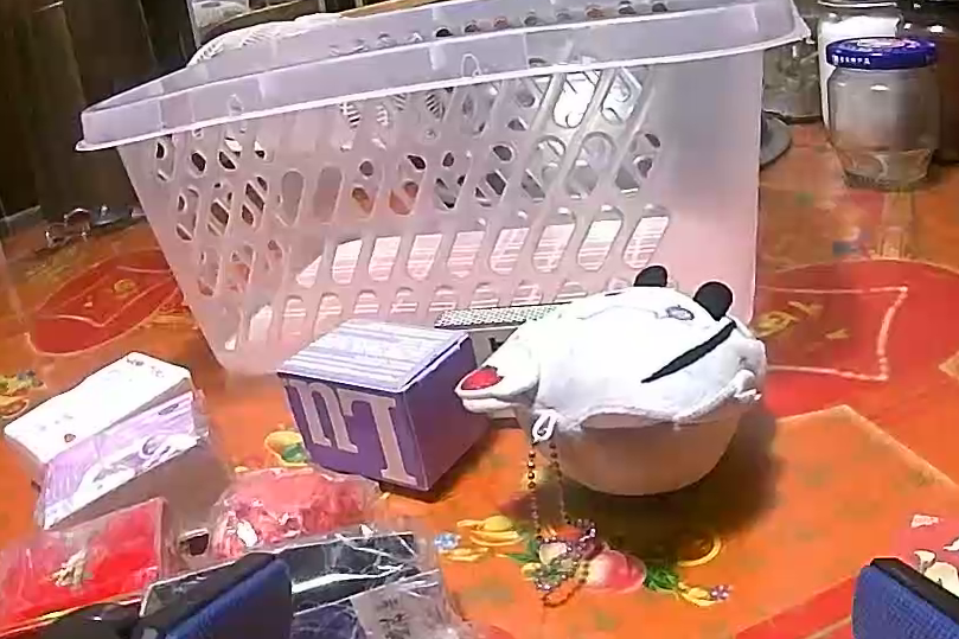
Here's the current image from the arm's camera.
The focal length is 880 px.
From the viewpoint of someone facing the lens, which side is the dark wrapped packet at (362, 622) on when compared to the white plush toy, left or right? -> Right.
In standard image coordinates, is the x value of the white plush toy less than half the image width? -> No.
